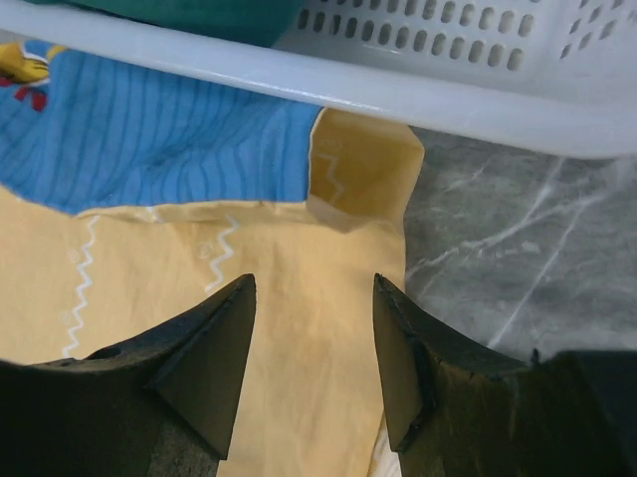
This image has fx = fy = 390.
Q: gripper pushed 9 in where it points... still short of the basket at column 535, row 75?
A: no
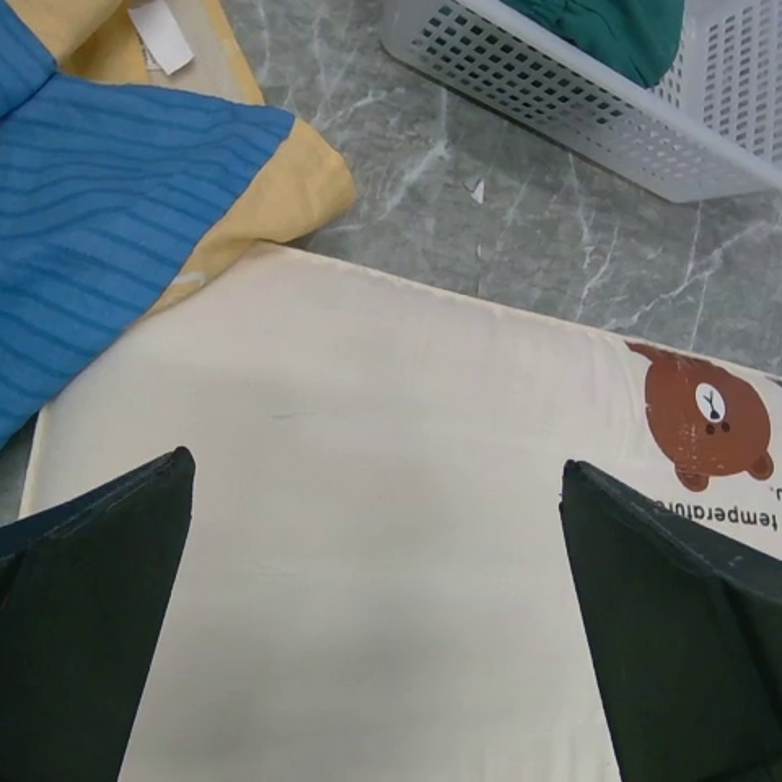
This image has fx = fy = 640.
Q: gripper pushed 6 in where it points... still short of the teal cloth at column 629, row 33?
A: yes
